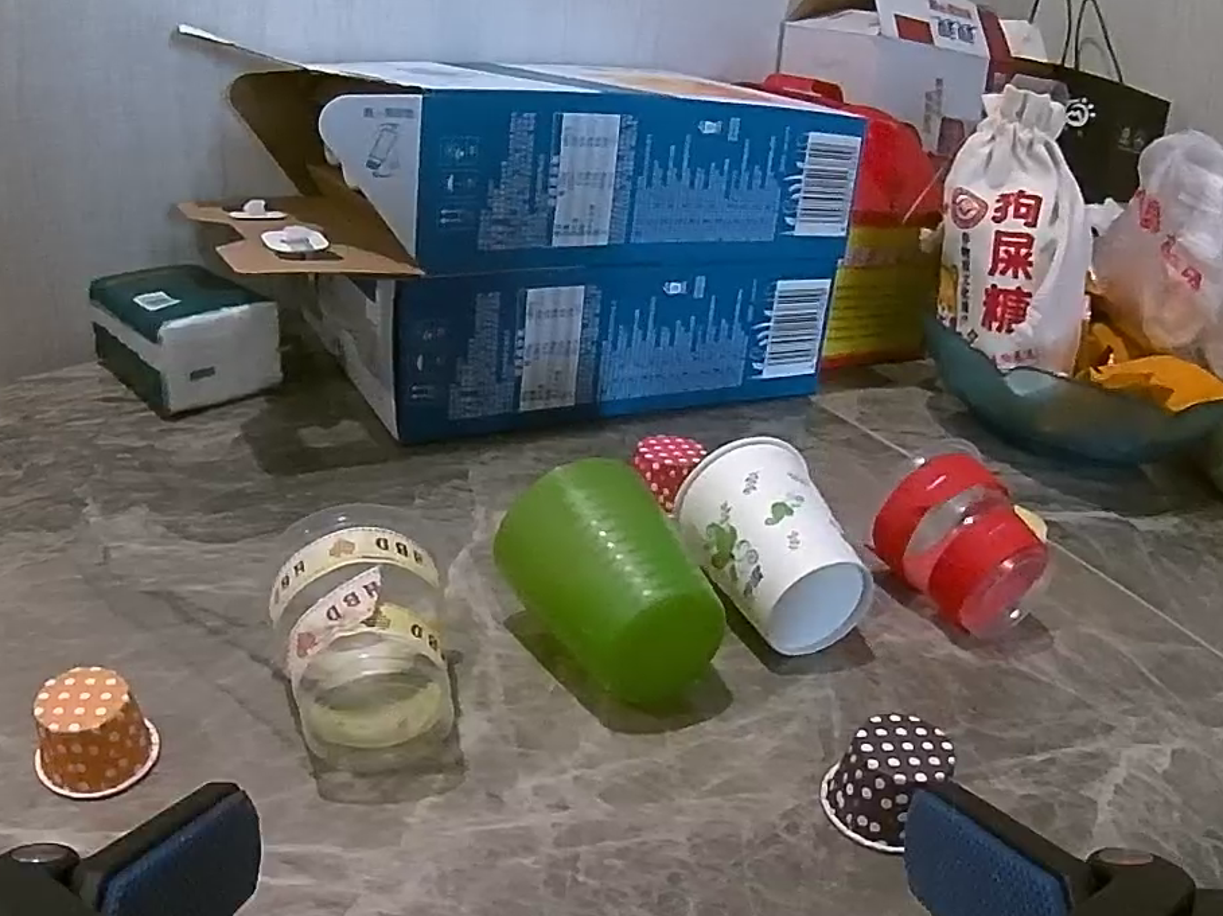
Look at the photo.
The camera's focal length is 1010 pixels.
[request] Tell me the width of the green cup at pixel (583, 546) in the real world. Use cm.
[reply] Approximately 6cm.
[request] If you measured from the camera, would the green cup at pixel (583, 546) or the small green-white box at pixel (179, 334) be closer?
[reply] The green cup, by the look of it.
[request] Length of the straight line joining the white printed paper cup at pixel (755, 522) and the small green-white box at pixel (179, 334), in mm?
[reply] ~371mm
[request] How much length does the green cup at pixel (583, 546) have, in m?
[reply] I make the green cup at pixel (583, 546) about 0.10m.
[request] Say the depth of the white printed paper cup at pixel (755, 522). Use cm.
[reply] 41cm from the camera.
